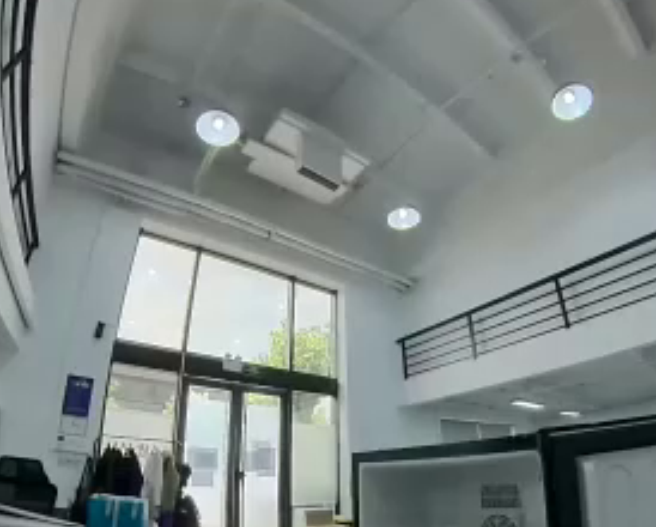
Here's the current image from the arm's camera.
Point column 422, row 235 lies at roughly 608 centimeters from the camera.
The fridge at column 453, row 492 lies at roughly 63 centimeters from the camera.
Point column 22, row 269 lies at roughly 274 centimeters from the camera.
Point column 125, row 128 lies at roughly 458 centimeters from the camera.
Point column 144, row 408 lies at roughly 372 centimeters from the camera.
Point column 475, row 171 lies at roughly 535 centimeters from the camera.
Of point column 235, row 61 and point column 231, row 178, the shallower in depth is point column 235, row 61.
